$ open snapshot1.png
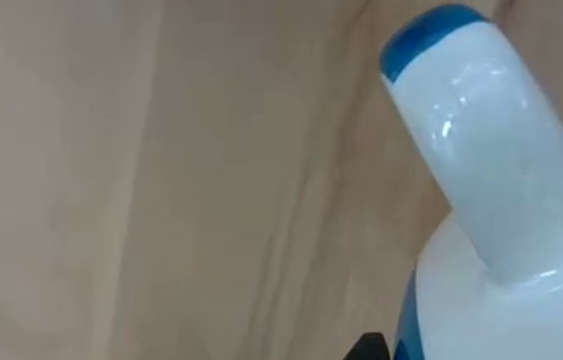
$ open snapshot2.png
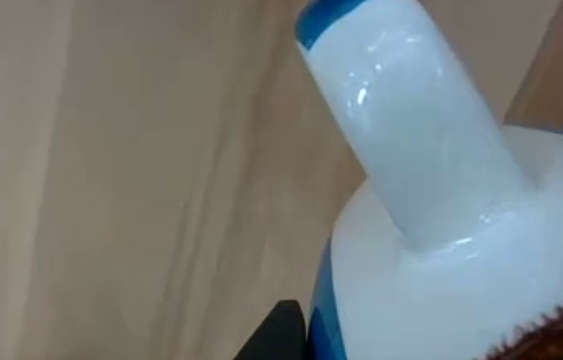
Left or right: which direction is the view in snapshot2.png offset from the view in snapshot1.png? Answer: Right
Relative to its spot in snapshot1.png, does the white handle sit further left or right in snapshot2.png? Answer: Left
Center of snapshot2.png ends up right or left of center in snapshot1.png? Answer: Right
